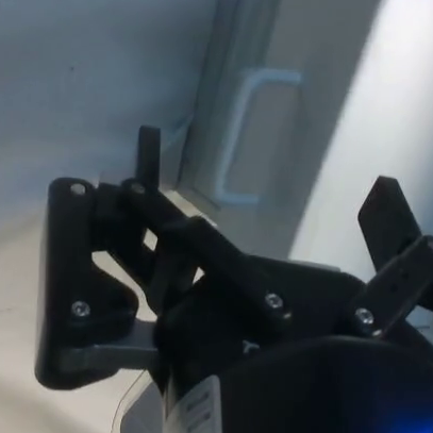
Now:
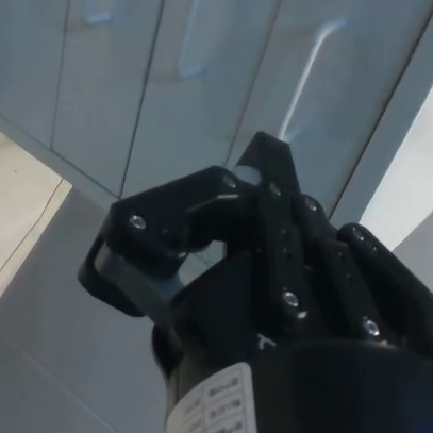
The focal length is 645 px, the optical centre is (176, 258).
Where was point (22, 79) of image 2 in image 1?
[230, 164]
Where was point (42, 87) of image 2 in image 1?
[247, 172]
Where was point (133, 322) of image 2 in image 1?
hidden
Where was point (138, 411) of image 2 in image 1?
out of view
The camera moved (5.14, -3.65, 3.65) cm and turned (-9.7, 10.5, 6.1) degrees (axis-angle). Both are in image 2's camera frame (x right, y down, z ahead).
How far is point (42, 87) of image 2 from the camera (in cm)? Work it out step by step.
Same point in image 1: (247, 172)
Lens distortion: small
Corrected for the turn = (247, 172) rotated by (9.7, -10.5, -6.1) degrees = (113, 56)
Shift in x = 113 - 42 = 71 px
Pixels from centre = 113 - 176 = -63 px
Depth = (focal length * move right - pixels from centre * move ahead) / shift = (645 * 5.14 - (-63) * 3.65) / 71 = (3315.3 - (-229.95)) / 71 = 3545.25 / 71 = 49.9 cm
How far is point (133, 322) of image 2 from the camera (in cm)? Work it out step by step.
Same point in image 1: hidden, so can't triangulate
Estimated depth: about 134.0 cm
